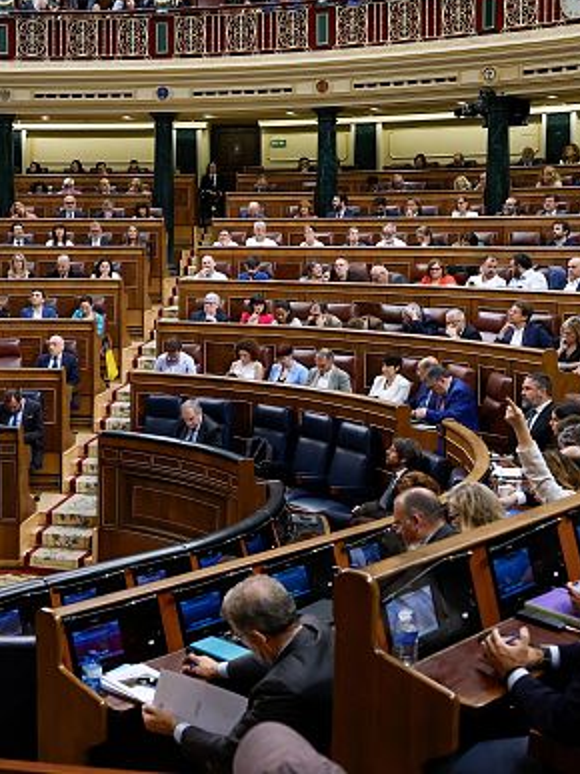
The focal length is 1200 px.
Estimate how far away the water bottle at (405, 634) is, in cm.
277.8
